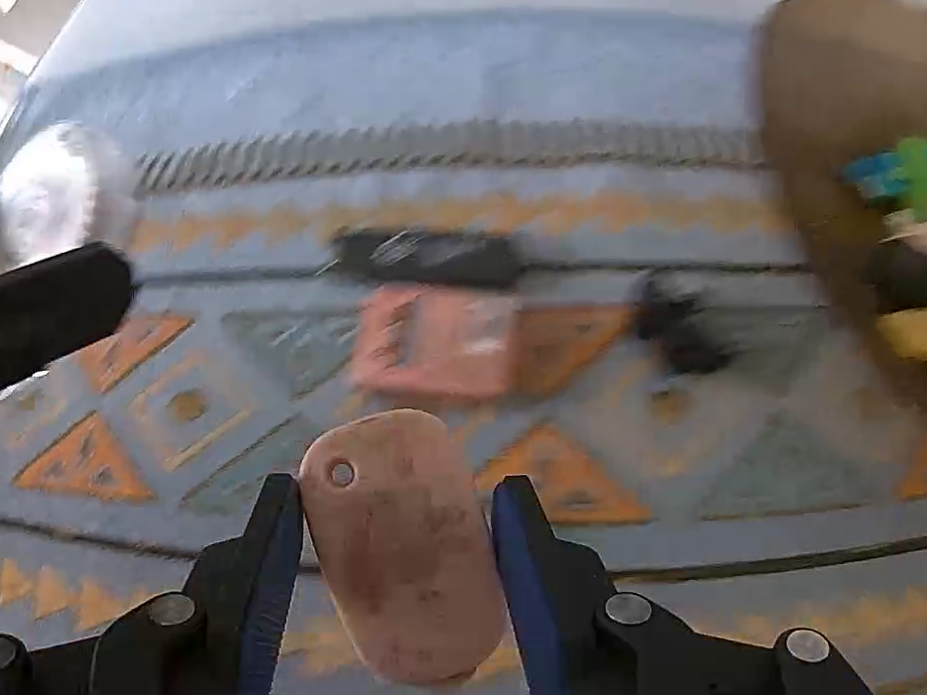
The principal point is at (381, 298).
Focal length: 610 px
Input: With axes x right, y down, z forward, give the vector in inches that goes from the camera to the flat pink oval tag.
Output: [0.1, 1.6, 4.4]
